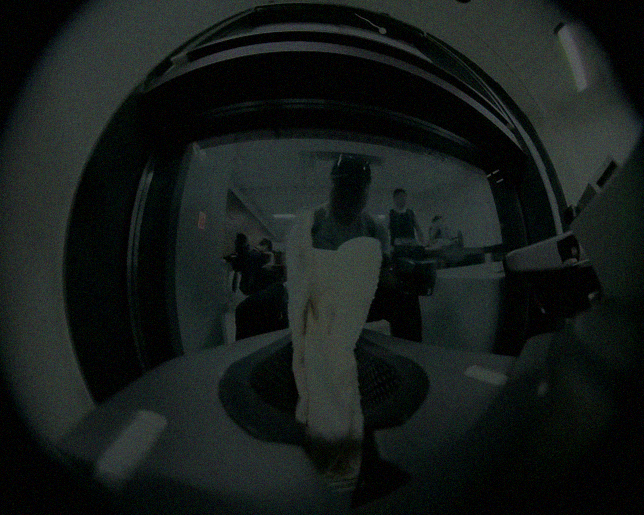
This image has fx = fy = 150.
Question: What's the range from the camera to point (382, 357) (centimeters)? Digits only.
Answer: 6.6

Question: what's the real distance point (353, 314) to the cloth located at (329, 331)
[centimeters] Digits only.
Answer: 1.8

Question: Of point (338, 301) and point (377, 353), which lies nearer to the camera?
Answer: point (377, 353)

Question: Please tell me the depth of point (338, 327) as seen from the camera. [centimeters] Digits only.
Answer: 8.5

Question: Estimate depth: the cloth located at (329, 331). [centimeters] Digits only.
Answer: 8.6

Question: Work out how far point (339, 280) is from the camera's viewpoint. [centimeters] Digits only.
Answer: 9.7

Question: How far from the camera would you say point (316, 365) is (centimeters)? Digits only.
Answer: 8.0

